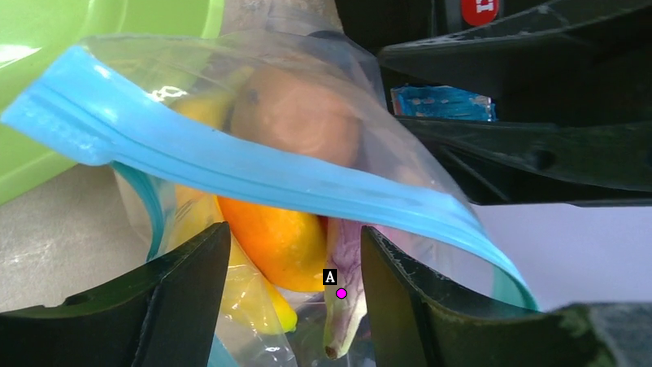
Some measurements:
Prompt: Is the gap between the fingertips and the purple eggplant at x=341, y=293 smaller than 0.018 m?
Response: No

